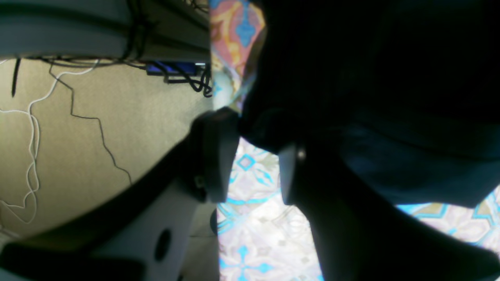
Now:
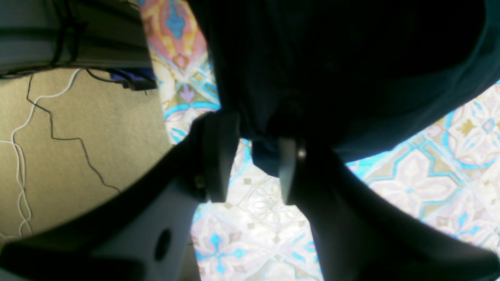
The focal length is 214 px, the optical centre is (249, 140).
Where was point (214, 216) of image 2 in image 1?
[246, 228]
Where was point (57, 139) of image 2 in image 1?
[76, 116]
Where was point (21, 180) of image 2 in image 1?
[33, 152]
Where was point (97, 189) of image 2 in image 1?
[108, 170]
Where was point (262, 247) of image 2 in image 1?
[289, 265]
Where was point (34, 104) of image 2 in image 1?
[57, 78]
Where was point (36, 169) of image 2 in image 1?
[52, 143]
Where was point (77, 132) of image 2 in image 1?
[96, 111]
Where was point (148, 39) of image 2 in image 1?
[213, 43]
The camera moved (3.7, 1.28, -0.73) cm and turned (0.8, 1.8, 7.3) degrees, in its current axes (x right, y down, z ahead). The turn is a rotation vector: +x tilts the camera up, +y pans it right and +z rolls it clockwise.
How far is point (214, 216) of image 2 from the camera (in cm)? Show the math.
Same point in image 1: (246, 228)
Lens distortion: small
Without the rotation = (246, 228) rotated by (-0.8, -1.8, -7.3) degrees = (251, 232)
Parallax in x = 251 - 214 = 37 px
Pixels from centre = 251 - 249 = 2 px
Depth = (focal length · move right - pixels from centre · move ahead) / parallax = (214 · 3.7 - 2 · (-0.73)) / 37 = (791.8 - (-1.46)) / 37 = 793.26 / 37 = 21.4 cm
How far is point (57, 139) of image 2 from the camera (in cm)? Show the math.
Same point in image 1: (76, 116)
Lens distortion: small
Without the rotation = (76, 116) rotated by (-0.8, -1.8, -7.3) degrees = (63, 142)
Parallax in x = 63 - 57 = 6 px, too small to triangulate
Depth by eye ≈ 96.6 cm
